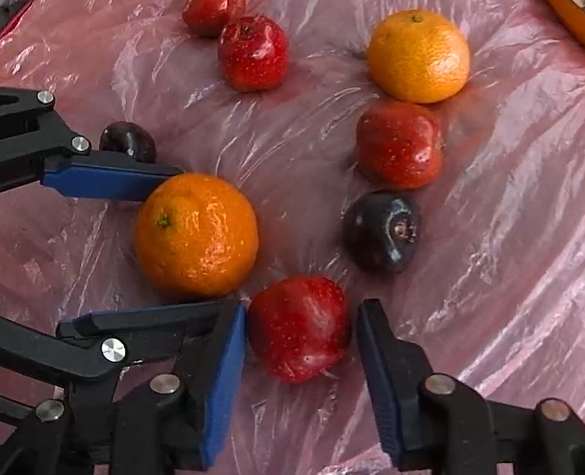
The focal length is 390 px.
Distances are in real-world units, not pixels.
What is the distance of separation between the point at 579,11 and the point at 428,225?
16.4 centimetres

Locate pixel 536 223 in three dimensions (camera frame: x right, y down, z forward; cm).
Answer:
(8.7, -0.4, 12.1)

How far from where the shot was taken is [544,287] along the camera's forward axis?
0.113 meters

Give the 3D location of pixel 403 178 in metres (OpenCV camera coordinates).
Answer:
(0.038, -0.020, 0.130)

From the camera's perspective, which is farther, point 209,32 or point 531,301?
point 209,32

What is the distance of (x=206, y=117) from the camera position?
0.166 meters

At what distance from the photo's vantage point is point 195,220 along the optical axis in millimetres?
121

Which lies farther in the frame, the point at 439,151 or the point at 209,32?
the point at 209,32

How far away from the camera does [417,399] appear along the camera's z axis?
0.250 feet

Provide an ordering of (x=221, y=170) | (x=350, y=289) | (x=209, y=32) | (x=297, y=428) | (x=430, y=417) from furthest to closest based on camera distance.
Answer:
1. (x=209, y=32)
2. (x=221, y=170)
3. (x=350, y=289)
4. (x=297, y=428)
5. (x=430, y=417)

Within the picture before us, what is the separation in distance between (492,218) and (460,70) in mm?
63

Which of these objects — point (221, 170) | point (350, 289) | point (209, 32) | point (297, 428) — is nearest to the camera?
point (297, 428)

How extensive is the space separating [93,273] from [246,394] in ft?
0.264

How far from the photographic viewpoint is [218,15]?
0.564 ft

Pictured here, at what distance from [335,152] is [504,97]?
0.260 feet

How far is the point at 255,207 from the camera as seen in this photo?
0.484 ft

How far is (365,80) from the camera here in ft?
0.529

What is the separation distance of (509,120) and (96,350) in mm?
169

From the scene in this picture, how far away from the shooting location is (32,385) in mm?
129

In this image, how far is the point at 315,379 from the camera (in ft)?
0.381

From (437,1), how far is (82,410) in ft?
0.754

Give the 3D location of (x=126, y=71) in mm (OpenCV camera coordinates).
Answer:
(-85, -82, 174)

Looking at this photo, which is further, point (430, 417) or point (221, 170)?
point (221, 170)
